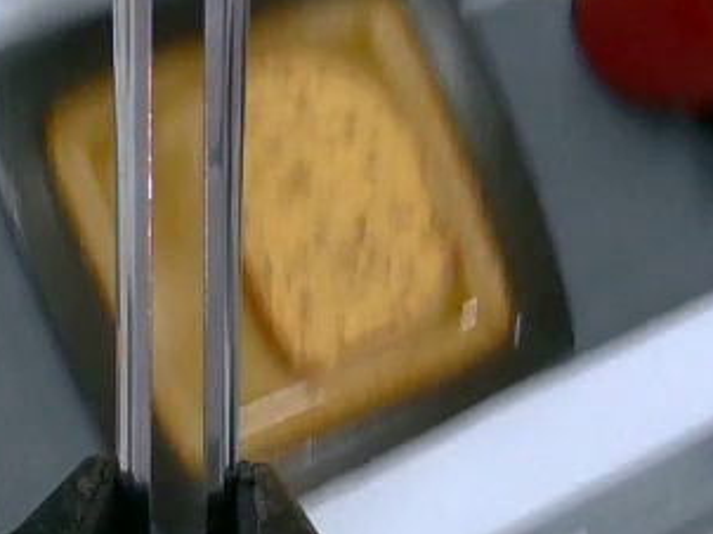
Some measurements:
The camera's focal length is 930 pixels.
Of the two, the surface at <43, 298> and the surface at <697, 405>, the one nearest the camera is the surface at <43, 298>.
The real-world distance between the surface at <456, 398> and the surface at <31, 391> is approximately 171 millimeters.
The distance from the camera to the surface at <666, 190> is 446 millimeters.
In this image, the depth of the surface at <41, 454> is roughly 341 millimeters.
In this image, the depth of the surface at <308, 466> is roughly 362 millimeters.
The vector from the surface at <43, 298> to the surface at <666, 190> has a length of 281 millimeters.
